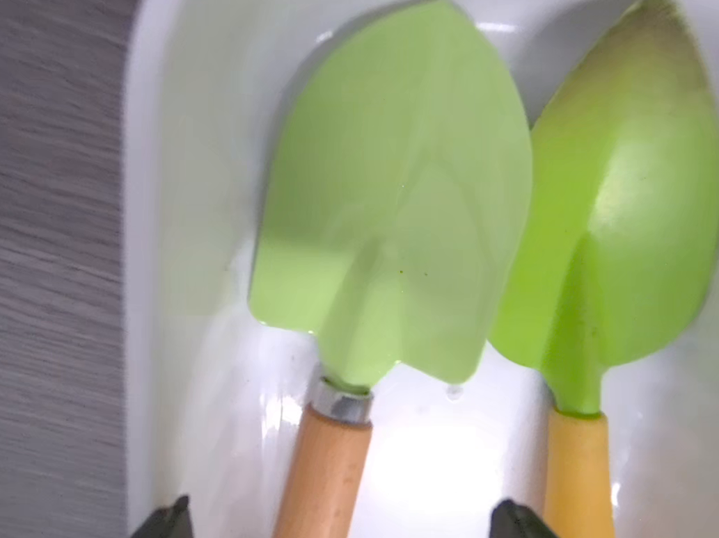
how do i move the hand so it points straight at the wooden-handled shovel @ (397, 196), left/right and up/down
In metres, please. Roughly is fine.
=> Right: 0.02 metres, up: 0.05 metres
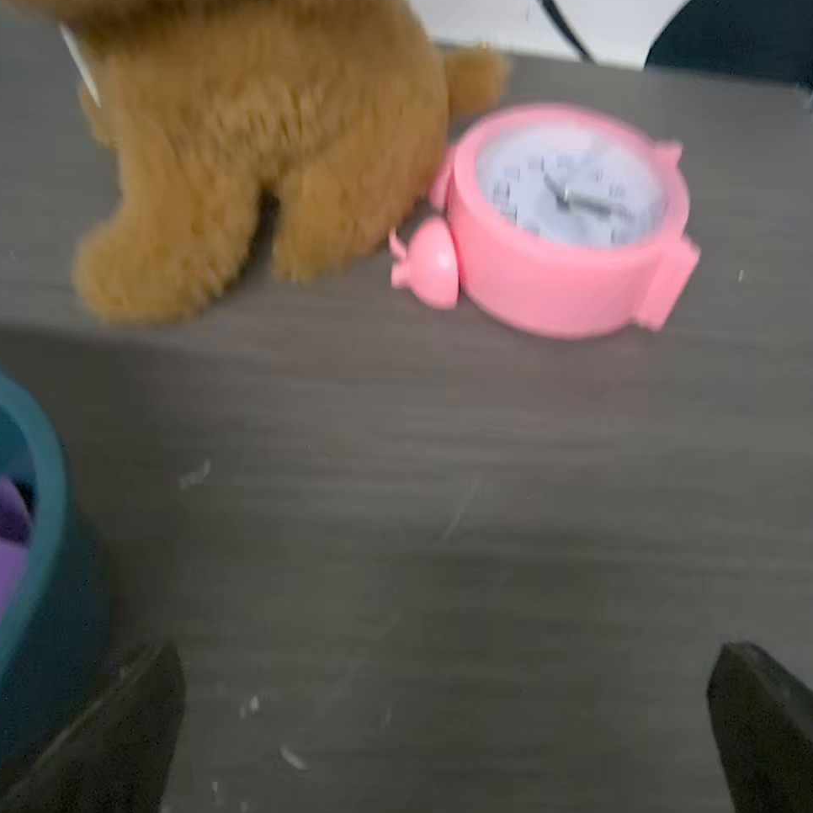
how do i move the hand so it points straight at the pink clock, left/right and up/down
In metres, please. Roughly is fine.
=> Right: 0.05 metres, up: 0.03 metres
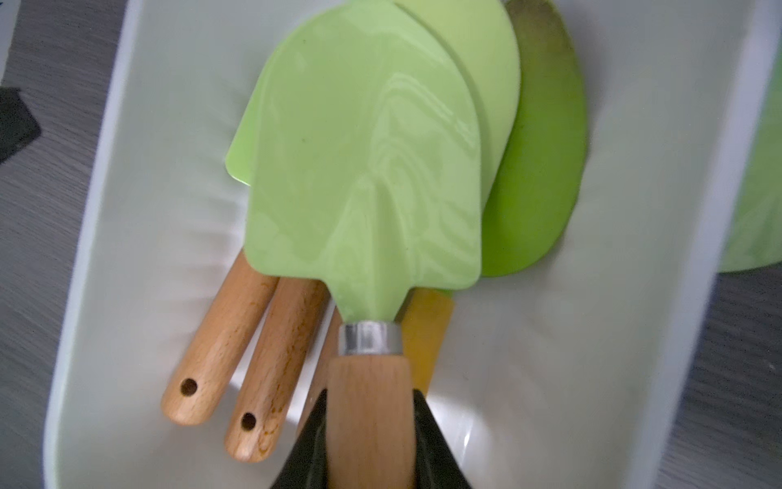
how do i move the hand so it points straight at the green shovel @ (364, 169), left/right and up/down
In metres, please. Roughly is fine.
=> Left: 0.00 metres, up: 0.07 metres
